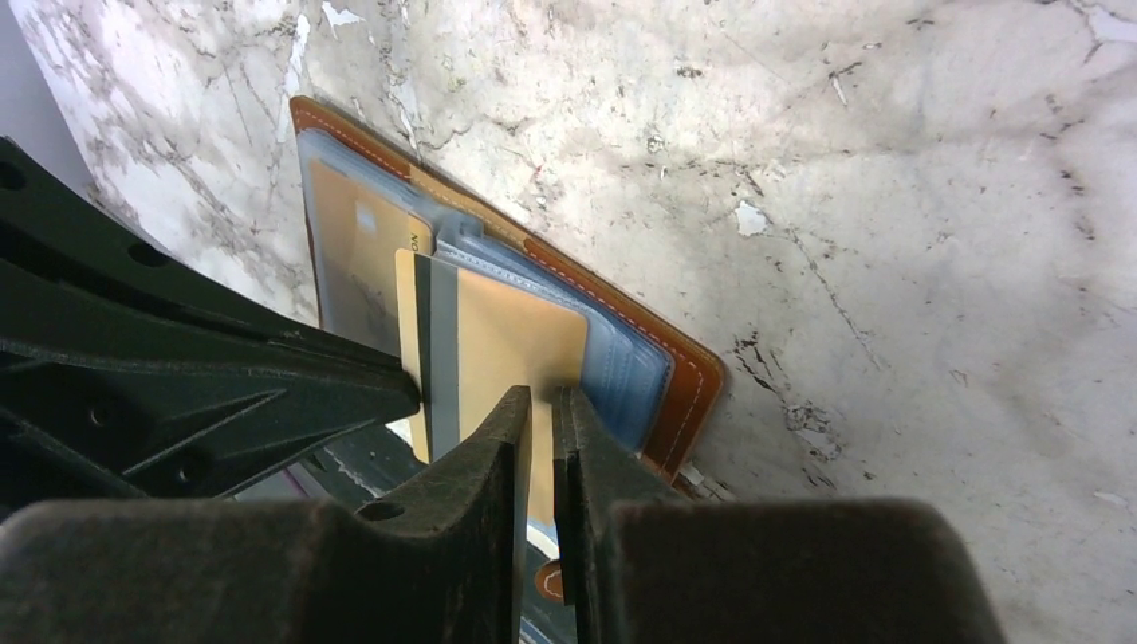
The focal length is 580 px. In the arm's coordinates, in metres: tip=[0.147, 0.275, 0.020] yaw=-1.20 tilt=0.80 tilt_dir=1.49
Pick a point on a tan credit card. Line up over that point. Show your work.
Tan credit card: pixel (361, 227)
Spot straight below the gripper: (576, 377)
Error right in the picture ≈ -0.073 m
Error up in the picture ≈ 0.028 m
Picture right, in the arm's axes = (cos(yaw), sin(yaw)) = (cos(-1.20), sin(-1.20)) = (0.362, -0.932)
Picture up, in the arm's axes = (-sin(yaw), cos(yaw)) = (0.932, 0.362)
Move = error right · picture right + error up · picture up = -0.073 · (0.362, -0.932) + 0.028 · (0.932, 0.362) = (0.000, 0.078) m
New position = tip + move = (0.147, 0.275) + (0.000, 0.078) = (0.147, 0.353) m
Length of the move = √(0.000² + 0.078²) = 0.078 m
Lined up to begin with (within 0.02 m)? 0.078 ≥ 0.02, so no
